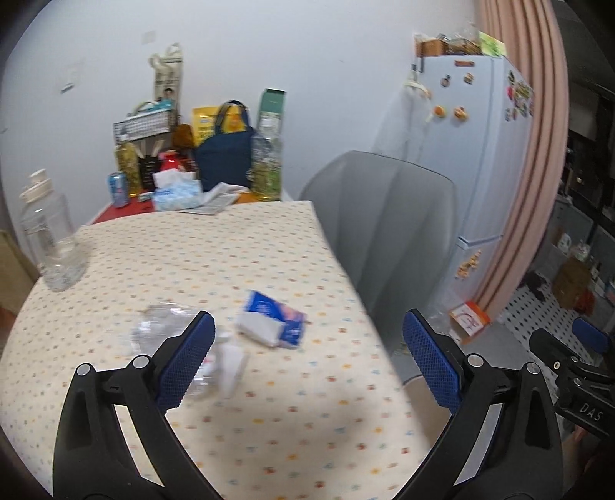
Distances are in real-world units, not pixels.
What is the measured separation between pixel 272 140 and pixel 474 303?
1.46 metres

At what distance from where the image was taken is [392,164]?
649 millimetres

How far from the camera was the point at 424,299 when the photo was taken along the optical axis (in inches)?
19.67

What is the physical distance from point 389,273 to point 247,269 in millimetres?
411

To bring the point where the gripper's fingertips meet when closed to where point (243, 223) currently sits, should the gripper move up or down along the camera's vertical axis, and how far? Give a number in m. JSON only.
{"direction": "up", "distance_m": 0.088}

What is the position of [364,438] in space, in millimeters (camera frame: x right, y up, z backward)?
(56, -189, -170)

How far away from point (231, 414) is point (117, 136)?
993 millimetres

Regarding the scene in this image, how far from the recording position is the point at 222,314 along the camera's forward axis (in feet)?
0.98

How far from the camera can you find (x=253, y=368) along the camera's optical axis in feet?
0.78

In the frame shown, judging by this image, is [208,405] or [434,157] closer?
[208,405]

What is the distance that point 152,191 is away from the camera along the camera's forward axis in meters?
0.73

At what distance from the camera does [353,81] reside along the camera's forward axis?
2.989ft

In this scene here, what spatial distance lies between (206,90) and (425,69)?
1053 millimetres

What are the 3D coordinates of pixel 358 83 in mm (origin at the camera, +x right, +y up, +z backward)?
(245, 781, -920)

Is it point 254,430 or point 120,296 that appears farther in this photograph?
point 120,296

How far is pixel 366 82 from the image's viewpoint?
3.029ft

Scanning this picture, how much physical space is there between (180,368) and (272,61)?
3.606 ft

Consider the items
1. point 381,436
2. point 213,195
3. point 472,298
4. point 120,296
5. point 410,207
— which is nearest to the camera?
point 381,436

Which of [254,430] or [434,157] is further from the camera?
[434,157]

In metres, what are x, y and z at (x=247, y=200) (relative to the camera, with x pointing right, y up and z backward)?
(-0.173, 0.133, -0.665)

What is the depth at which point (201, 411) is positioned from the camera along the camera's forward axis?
181mm

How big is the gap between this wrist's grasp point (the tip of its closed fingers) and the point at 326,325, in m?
0.19

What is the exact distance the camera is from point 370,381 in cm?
23.0

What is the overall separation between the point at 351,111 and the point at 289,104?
1.003 feet

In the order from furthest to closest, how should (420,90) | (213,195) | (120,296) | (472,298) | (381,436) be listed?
(472,298), (420,90), (213,195), (120,296), (381,436)

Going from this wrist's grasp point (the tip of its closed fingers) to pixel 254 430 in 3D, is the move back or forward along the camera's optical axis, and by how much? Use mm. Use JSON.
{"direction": "forward", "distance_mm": 43}

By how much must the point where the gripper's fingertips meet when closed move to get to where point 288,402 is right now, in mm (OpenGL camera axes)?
(-19, -126, -74)
